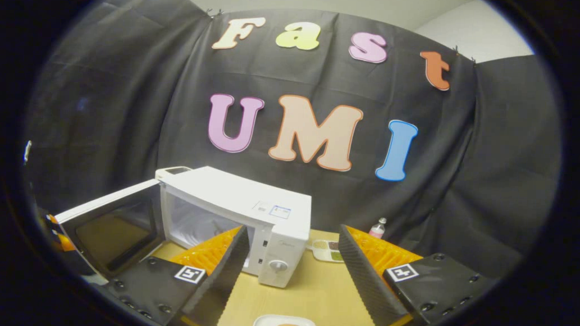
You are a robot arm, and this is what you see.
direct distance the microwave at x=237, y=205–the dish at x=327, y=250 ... 17.3 in
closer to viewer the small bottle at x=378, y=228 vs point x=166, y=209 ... point x=166, y=209
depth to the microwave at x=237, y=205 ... 17.0 in
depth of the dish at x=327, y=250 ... 24.9 in
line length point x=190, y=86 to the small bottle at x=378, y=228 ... 48.3 in
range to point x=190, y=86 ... 31.9 in
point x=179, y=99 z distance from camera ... 32.3 in
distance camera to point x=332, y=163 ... 30.4 in
